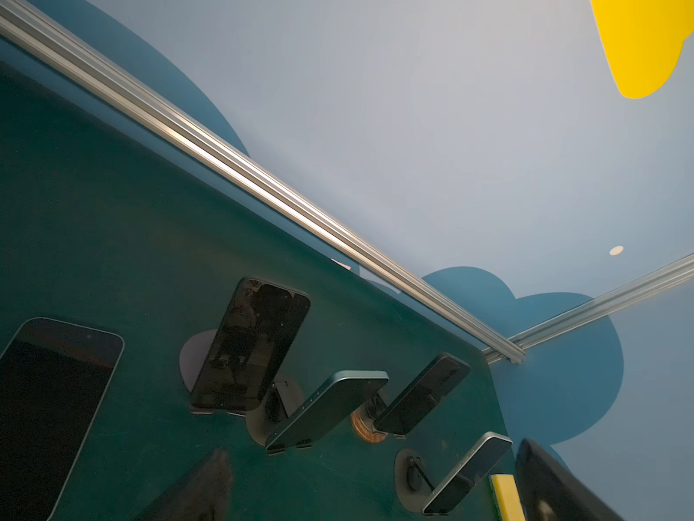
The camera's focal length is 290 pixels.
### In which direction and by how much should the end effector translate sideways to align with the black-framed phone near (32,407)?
left: 26.5 cm

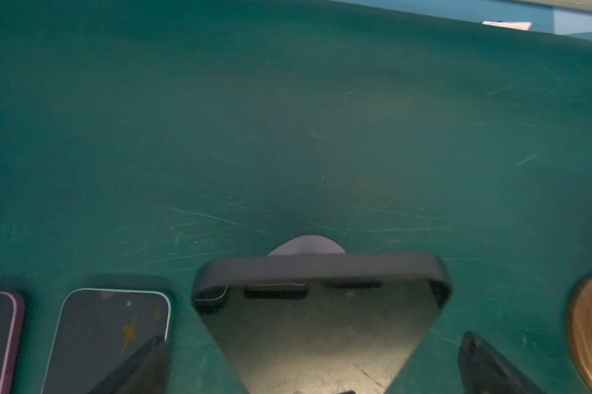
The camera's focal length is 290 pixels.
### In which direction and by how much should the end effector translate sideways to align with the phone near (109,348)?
left: 13.3 cm

